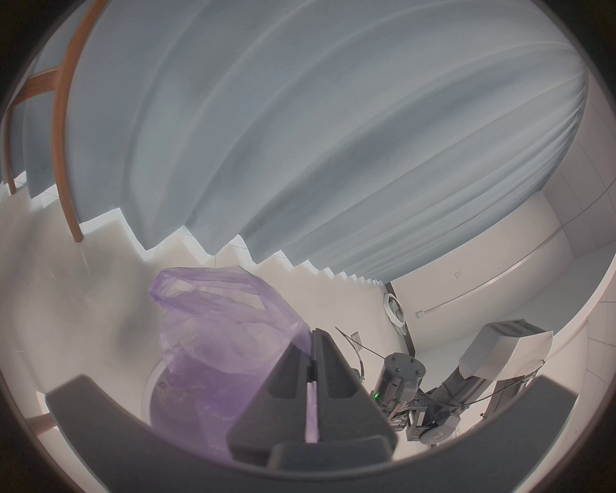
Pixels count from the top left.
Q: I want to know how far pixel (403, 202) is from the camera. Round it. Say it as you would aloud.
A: Fifty-one centimetres.
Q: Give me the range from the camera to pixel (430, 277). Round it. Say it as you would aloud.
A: One hundred seventy-three centimetres.
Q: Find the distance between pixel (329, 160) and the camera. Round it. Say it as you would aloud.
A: Thirty-seven centimetres.
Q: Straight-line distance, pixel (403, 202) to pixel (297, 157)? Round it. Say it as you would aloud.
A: Forty-two centimetres.
